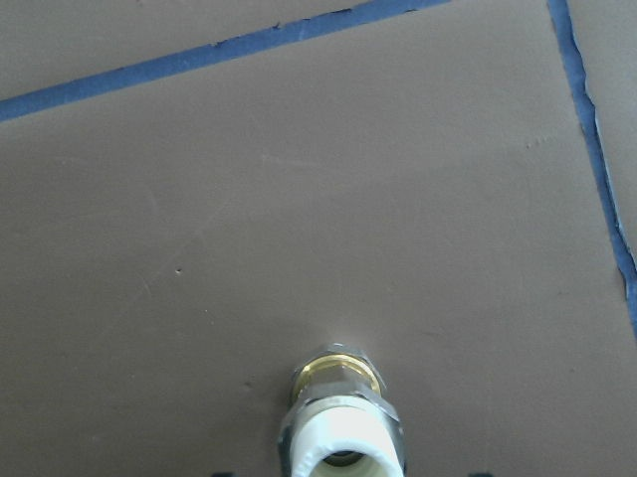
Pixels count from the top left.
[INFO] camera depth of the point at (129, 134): 0.222m
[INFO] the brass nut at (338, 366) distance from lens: 0.214m
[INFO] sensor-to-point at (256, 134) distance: 0.223m
